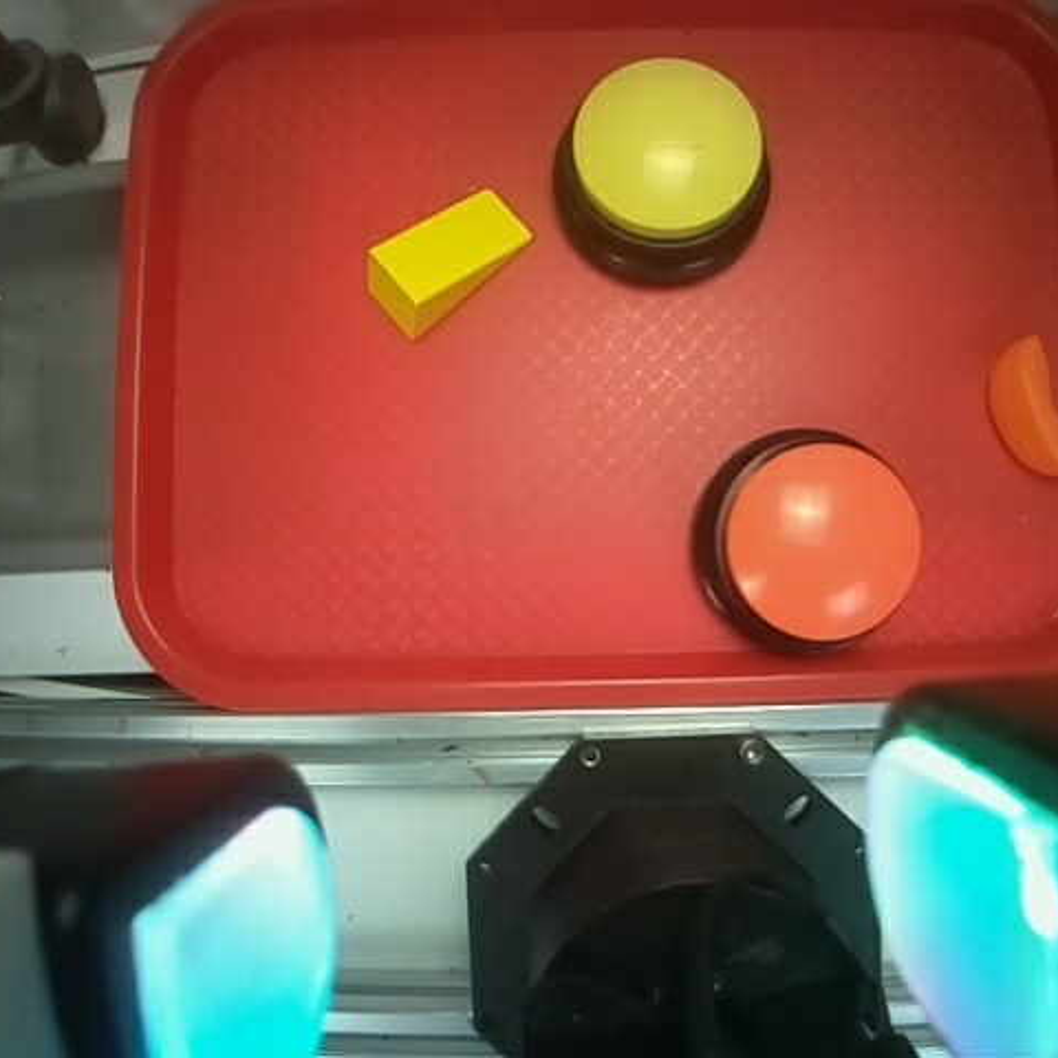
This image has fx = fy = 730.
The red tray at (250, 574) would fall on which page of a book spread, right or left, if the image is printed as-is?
Left.
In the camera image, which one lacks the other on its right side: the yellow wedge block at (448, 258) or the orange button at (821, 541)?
The orange button.
